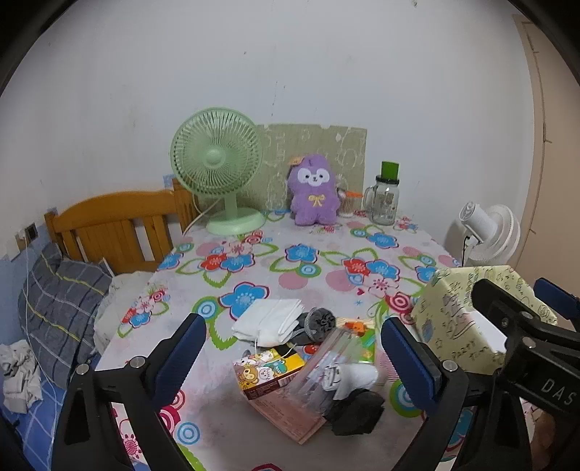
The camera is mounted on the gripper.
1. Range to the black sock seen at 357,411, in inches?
6.1 inches.
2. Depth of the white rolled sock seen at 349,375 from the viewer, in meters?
0.173 meters.
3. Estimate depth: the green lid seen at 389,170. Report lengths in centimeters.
54.9 centimeters.
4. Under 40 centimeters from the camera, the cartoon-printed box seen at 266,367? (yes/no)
Yes.
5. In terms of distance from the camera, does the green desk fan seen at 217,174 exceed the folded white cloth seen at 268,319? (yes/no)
Yes.
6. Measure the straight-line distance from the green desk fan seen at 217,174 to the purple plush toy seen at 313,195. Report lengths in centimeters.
26.2 centimeters.
